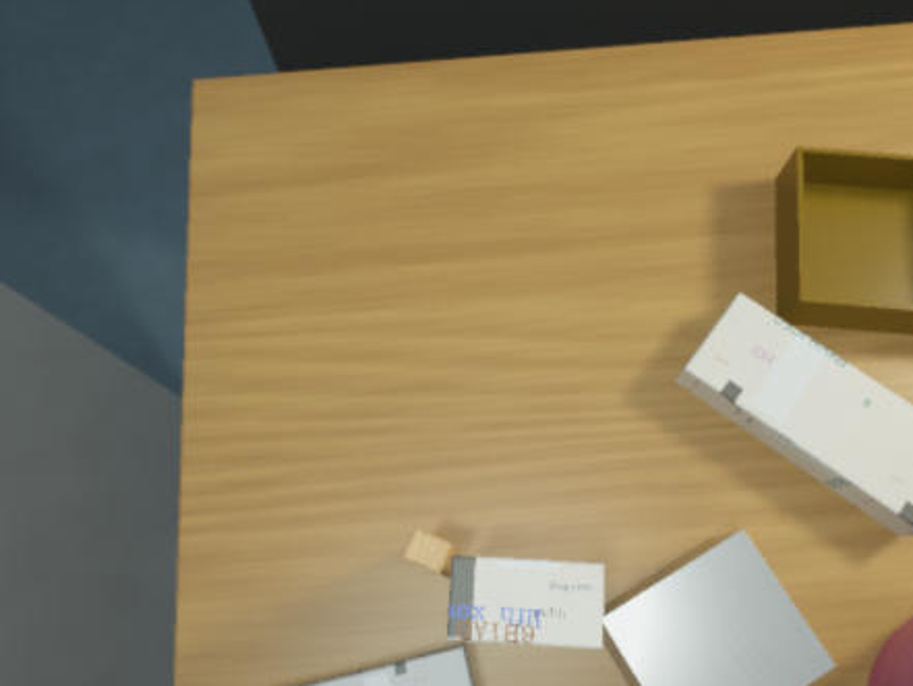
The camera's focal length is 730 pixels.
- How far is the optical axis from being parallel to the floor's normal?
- 20°.
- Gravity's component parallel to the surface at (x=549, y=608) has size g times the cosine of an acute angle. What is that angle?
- 90°.
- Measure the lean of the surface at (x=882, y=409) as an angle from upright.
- 90°.
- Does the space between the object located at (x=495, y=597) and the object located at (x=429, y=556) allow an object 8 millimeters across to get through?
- No.
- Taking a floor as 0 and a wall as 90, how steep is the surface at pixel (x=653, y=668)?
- 0°.
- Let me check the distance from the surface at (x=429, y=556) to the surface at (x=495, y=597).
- 50 millimeters.
